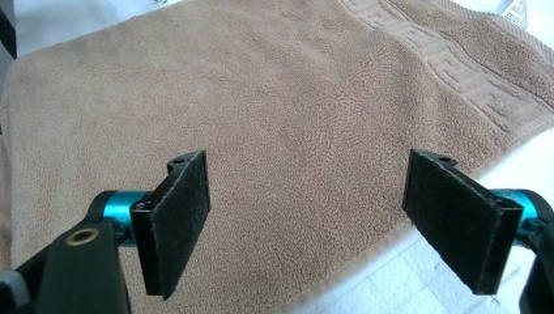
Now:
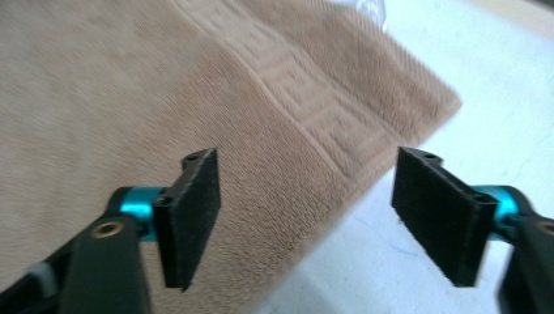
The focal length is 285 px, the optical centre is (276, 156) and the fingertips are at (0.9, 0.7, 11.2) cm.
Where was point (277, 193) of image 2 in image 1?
[449, 137]
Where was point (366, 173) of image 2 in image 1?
[524, 130]
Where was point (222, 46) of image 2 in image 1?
[392, 36]
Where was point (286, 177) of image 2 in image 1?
[458, 126]
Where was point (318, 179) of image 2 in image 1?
[483, 131]
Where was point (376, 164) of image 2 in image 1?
[532, 125]
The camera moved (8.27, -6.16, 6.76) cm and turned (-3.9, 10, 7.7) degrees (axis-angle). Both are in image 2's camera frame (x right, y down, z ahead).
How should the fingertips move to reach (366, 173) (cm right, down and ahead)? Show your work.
In image 1: (524, 130)
Lens distortion: small
Corrected for the turn = (524, 130) rotated by (3.9, -10, -7.7) degrees = (444, 88)
Shift in y = 88 - 173 = -85 px
Pixels from centre = 88 - 156 = -68 px
Depth = (focal length * move down - pixels from centre * move ahead) / shift = (285 * (-6.16) - (-68) * 6.76) / (-85) = (-1755.6 - (-459.68)) / (-85) = -1295.92 / (-85) = 15.2 cm
Right of the camera = (x - centre x) * depth / focal length = (366 - 276) * 15.2 / 285 = 4.8 cm
Down from the camera = (y - centre y) * depth / focal length = (173 - 156) * 15.2 / 285 = 0.9 cm
Offset = (right, down, depth) - fingertips = (4.8, 0.9, 15.2) - (0.9, 0.7, 11.2) = (3.9, 0.2, 4.0) cm
If I closed now, would that point be between the fingertips? no
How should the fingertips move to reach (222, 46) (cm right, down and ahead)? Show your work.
In image 1: (392, 36)
Lens distortion: small
Corrected for the turn = (392, 36) rotated by (3.9, -10, -7.7) degrees = (322, 8)
Shift in x = 322 - 222 = 100 px
Pixels from centre = 322 - 276 = 46 px
Depth = (focal length * move right - pixels from centre * move ahead) / shift = (285 * 8.27 - 46 * 6.76) / 100 = (2356.95 - 310.96) / 100 = 2045.99 / 100 = 20.5 cm
Right of the camera = (x - centre x) * depth / focal length = (222 - 276) * 20.5 / 285 = -3.9 cm
Down from the camera = (y - centre y) * depth / focal length = (46 - 156) * 20.5 / 285 = -7.9 cm
Offset = (right, down, depth) - fingertips = (-3.9, -7.9, 20.5) - (0.9, 0.7, 11.2) = (-4.8, -8.6, 9.3) cm
If I closed now, would that point be between the fingertips? no
